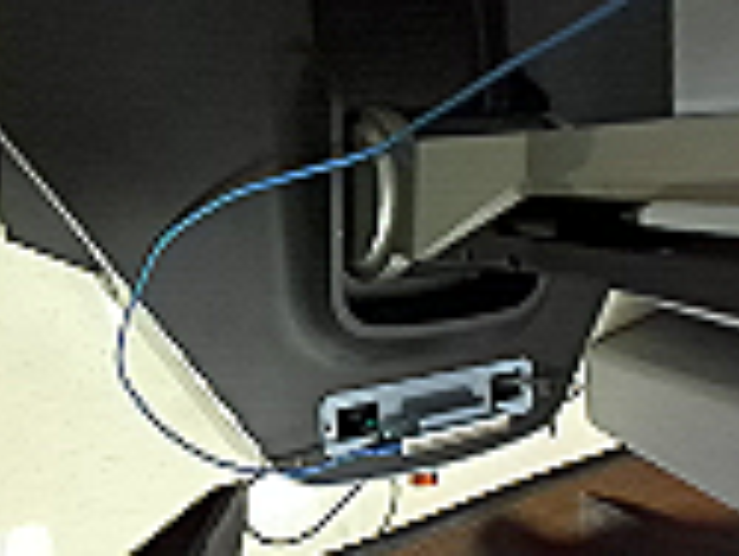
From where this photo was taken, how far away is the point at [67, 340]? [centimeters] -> That's 63.1 centimeters.
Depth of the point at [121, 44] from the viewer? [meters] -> Roughly 0.353 meters.
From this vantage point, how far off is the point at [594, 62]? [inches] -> Looks like 21.6 inches.
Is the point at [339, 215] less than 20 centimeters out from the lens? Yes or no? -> No
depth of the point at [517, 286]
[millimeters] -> Roughly 507 millimeters.
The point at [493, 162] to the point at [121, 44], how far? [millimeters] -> approx 261 millimeters
